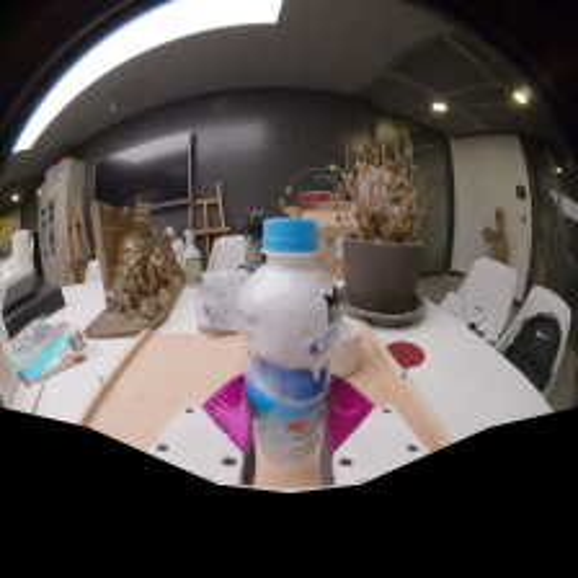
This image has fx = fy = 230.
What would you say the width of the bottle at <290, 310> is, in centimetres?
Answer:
Approx. 4.1 cm
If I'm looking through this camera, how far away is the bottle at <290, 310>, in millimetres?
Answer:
Approx. 92 mm
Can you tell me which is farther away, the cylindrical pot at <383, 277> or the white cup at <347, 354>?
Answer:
The cylindrical pot
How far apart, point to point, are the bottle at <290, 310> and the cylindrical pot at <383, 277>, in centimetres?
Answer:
Approx. 46.4 cm
